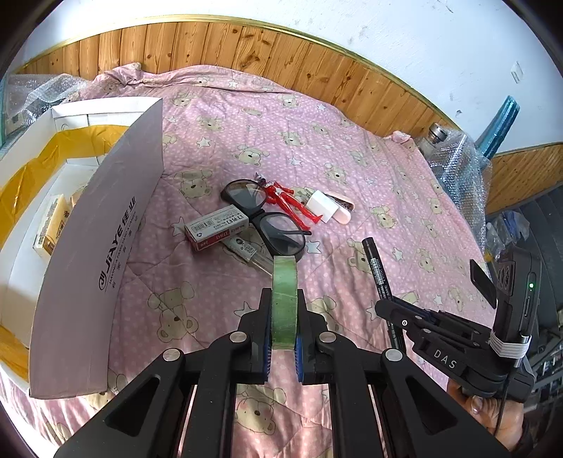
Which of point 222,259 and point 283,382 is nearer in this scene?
point 283,382

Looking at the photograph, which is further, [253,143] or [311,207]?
[253,143]

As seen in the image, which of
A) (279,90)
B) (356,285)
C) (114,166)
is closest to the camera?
(114,166)

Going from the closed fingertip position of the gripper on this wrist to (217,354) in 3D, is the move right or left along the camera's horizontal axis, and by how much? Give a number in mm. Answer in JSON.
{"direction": "left", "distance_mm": 23}

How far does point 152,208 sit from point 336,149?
42.2 centimetres

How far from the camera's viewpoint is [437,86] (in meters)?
0.456

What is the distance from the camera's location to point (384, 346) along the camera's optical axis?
241 mm

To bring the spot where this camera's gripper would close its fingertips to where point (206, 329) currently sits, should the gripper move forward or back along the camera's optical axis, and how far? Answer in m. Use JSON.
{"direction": "forward", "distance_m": 0.059}

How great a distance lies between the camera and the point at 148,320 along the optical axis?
0.178m

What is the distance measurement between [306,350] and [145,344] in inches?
7.12

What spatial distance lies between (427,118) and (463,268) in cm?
54.5

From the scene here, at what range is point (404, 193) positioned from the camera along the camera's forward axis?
47.7cm

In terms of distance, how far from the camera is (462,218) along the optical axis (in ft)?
1.615

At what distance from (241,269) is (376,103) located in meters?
0.667

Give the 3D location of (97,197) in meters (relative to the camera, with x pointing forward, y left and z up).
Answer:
(0.121, 0.143, 0.032)

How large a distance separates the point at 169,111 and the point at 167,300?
410mm

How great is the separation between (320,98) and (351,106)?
10.6cm

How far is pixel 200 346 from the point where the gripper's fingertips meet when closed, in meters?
0.110

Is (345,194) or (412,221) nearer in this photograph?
(345,194)

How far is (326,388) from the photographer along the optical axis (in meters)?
0.185

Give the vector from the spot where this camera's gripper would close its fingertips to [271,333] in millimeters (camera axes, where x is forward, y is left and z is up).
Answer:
(-46, 4, -5)

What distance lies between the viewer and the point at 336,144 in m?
0.492

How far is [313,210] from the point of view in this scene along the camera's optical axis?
12.97 inches

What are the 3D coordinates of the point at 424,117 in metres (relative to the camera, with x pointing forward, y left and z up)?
(0.569, -0.523, 0.442)

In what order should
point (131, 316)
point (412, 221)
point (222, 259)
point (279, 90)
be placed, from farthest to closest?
point (279, 90) → point (412, 221) → point (222, 259) → point (131, 316)

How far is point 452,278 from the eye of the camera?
373 millimetres

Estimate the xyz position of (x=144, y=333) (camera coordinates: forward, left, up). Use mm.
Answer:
(170, 137, -94)
